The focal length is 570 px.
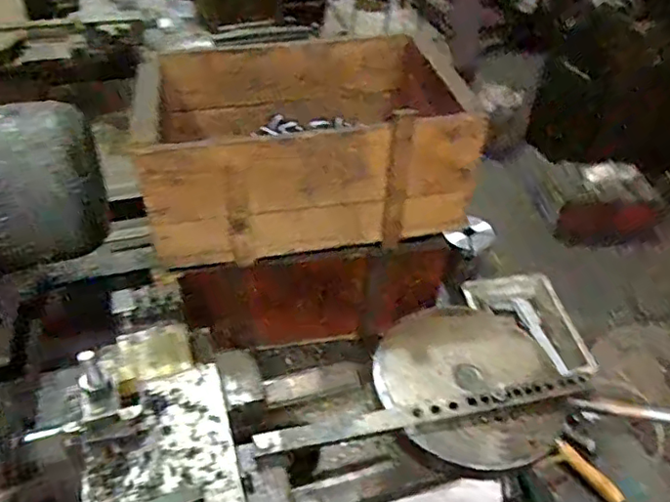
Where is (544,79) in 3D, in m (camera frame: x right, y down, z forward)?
(0.901, -0.737, 2.469)

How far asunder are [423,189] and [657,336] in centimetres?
143.8

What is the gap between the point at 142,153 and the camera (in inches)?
20.82

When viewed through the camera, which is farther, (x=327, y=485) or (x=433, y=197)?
(x=433, y=197)

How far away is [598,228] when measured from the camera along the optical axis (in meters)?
2.063

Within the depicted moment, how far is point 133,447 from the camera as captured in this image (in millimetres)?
454

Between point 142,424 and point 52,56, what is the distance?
1013 mm

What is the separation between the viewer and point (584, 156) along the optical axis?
2463 mm

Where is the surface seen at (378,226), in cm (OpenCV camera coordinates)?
(5.0, -2.9, 65.8)

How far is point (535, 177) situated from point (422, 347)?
194.5 centimetres

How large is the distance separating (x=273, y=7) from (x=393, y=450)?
1063 millimetres

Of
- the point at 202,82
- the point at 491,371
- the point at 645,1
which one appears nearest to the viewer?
the point at 491,371

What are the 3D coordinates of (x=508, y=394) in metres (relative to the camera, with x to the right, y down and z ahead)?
(0.168, 0.139, 0.556)

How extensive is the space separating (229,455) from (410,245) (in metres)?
0.349

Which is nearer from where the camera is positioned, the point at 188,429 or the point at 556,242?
the point at 188,429

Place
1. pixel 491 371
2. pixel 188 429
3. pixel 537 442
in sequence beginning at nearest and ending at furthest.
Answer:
1. pixel 188 429
2. pixel 537 442
3. pixel 491 371

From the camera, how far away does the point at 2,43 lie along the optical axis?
120.6 cm

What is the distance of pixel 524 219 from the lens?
2112 millimetres

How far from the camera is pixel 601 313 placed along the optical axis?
194.9cm

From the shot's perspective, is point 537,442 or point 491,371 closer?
point 537,442

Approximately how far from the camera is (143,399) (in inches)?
18.93

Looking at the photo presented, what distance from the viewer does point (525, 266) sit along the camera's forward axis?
2.139 metres

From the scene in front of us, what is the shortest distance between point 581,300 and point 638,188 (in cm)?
47.5
